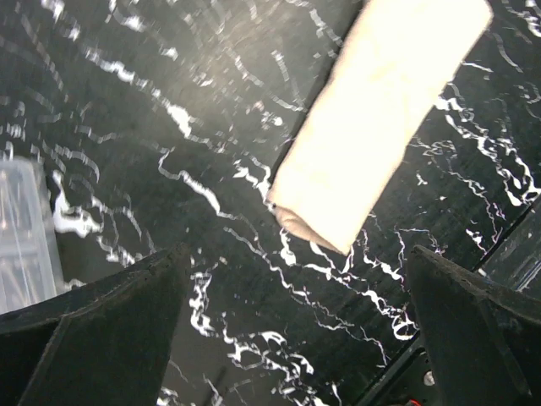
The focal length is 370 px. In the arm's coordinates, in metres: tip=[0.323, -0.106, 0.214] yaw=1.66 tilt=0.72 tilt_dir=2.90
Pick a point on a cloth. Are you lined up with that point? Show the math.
Cloth: pixel (412, 37)
Spot straight below the gripper: (239, 183)
Error right in the picture: about 0.149 m
Error up in the picture: about 0.129 m
Picture right, in the arm's axes = (cos(yaw), sin(yaw)) = (cos(1.66), sin(1.66)) = (-0.089, 0.996)
Picture up, in the arm's axes = (-sin(yaw), cos(yaw)) = (-0.996, -0.089)
Move = error right * picture right + error up * picture up = 0.149 * (-0.089, 0.996) + 0.129 * (-0.996, -0.089) = (-0.142, 0.137) m
Target = tip + move = (0.323, -0.106) + (-0.142, 0.137) = (0.181, 0.031) m
Distance to move = sqrt((-0.142)^2 + 0.137^2) = 0.197 m
Lined up (within 0.02 m)? 0.197 >= 0.02, so no
